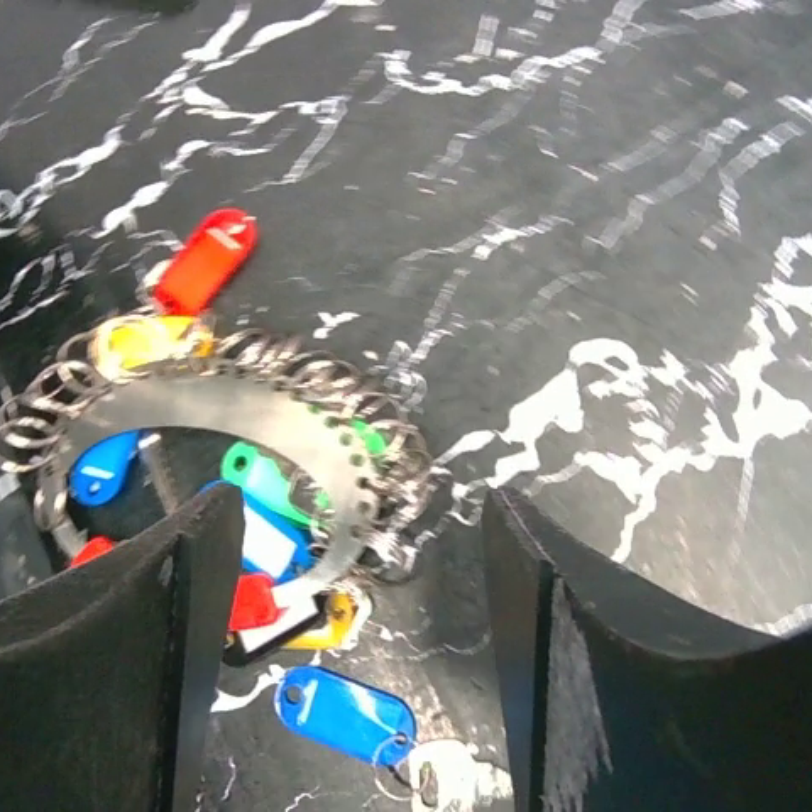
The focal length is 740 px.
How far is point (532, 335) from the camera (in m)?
0.255
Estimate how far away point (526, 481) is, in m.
0.245
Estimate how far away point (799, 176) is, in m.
0.247
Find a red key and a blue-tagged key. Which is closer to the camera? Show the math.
Red key: at (219, 246), depth ≈ 27.9 cm
Blue-tagged key: at (334, 709), depth ≈ 24.1 cm
Compare the depths: 24.1 < 27.9
Closer to the camera: blue-tagged key
